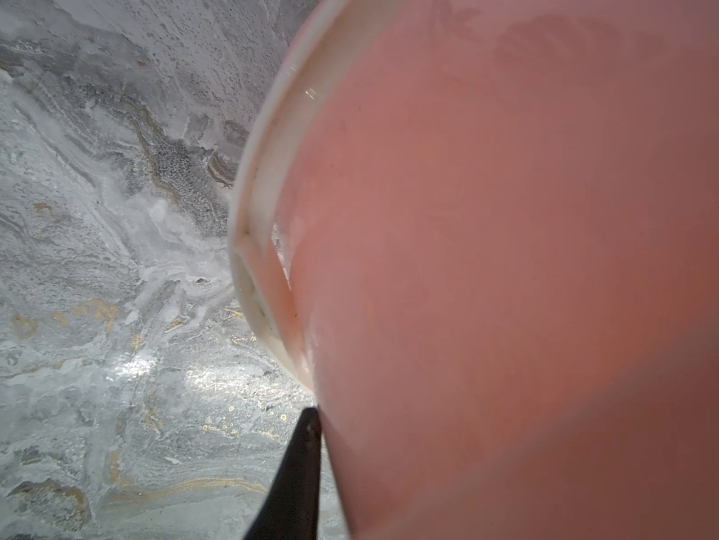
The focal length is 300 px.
If you measured straight from the surface at (x=131, y=333) to the surface at (x=39, y=424) with a ruler, what would you get? A rough figure will do.
3 inches.
If you measured straight from the surface at (x=251, y=374) to the surface at (x=123, y=319) with a ruler, what would you get? A rough figure will do.
4 inches.
If you measured straight from the surface at (x=169, y=451) to the surface at (x=230, y=280) with a ruler, what would you get? A rough figure will do.
5 inches.
Tell me the distance between the camera and the surface at (x=169, y=451). A rough figure will do.
9 inches.
20 inches: is the surface at (x=189, y=424) farther than that from the camera?
No.
At what distance from the camera does the surface at (x=131, y=333) appear? A rough figure will do.
8 inches.
does the surface at (x=251, y=374) sit closer to the lens than the surface at (x=123, y=319) does
No.
quick q: the surface at (x=230, y=280) under 20 inches from the cam?
Yes.
